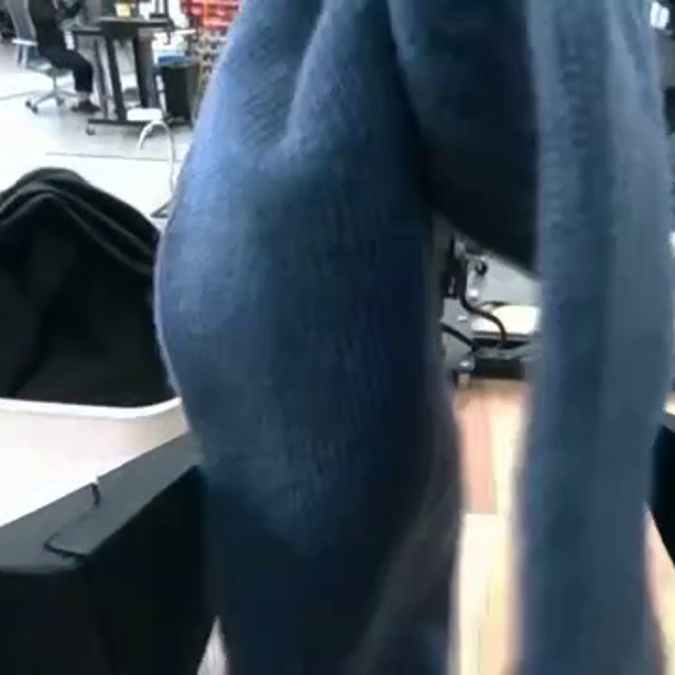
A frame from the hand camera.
**What's the lateral misalignment of the hanging navy cloth at (353, 282) relative to the jaws, in centimeters?**
left by 1.5 centimeters

